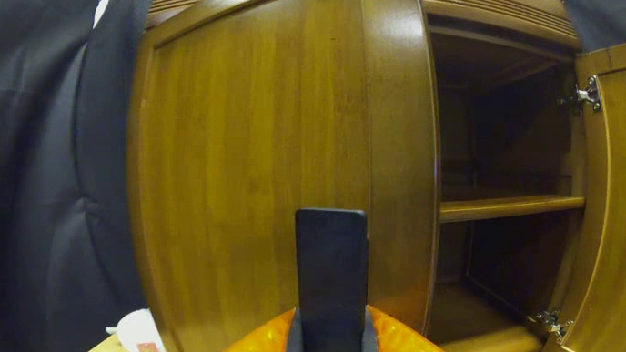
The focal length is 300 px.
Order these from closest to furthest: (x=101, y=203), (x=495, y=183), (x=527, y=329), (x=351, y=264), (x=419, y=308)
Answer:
1. (x=351, y=264)
2. (x=419, y=308)
3. (x=527, y=329)
4. (x=495, y=183)
5. (x=101, y=203)

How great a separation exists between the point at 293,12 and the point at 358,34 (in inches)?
1.99

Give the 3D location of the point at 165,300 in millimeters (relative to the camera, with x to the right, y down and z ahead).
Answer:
(-153, 143, 245)

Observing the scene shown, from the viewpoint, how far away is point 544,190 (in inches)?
14.15

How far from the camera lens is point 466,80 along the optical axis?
47.5 cm

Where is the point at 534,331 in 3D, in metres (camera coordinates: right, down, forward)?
(0.371, 0.302, 0.316)

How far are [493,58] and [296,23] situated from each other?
31.4 cm

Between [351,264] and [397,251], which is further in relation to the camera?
[397,251]

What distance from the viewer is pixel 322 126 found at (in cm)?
16.0

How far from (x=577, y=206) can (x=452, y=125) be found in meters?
0.401

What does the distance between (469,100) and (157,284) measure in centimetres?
72.0

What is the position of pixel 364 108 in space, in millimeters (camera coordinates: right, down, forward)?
(27, -41, 149)

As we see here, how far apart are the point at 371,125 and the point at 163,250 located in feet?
0.729

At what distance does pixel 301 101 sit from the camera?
0.163 meters

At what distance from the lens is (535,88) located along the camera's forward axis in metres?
0.359

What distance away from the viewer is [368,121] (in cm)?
14.8

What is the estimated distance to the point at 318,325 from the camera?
11.2 centimetres

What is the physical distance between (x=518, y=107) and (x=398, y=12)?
0.442 meters

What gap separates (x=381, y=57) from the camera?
13.9 centimetres

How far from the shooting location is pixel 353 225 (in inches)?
4.25

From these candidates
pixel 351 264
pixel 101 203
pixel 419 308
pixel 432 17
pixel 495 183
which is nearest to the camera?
pixel 351 264

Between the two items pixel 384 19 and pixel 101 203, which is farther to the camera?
pixel 101 203

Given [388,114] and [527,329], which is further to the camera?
[527,329]
